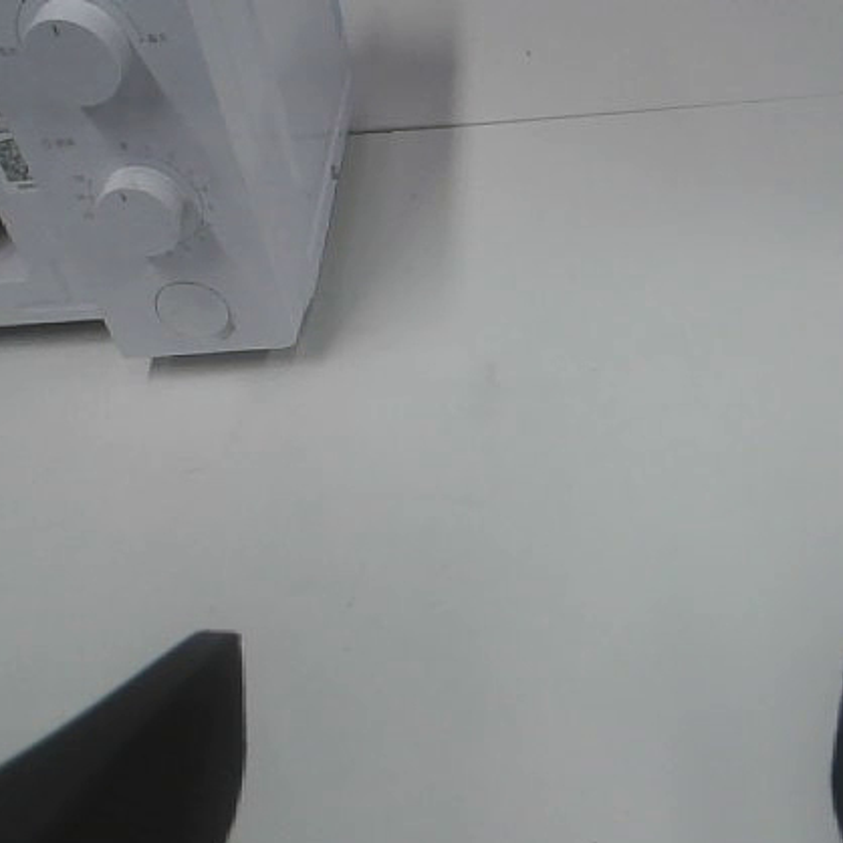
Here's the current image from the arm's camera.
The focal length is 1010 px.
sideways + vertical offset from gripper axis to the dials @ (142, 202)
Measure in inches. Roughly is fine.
left by 7 in / up by 1 in

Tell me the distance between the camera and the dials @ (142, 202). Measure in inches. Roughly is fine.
approximately 17 in

